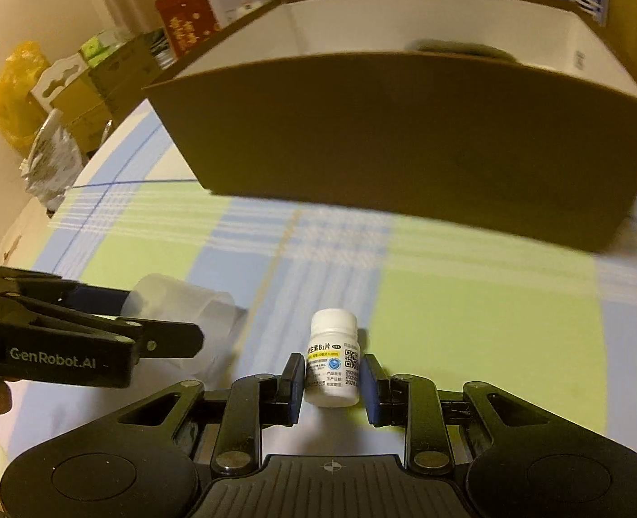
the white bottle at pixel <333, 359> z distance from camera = 13.2cm
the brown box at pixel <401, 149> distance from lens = 18.5cm
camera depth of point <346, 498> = 4.5cm
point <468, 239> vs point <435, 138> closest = point <435, 138>
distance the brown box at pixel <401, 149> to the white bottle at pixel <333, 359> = 12.4cm
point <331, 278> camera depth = 21.8cm
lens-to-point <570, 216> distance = 16.5cm
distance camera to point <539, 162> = 14.8cm
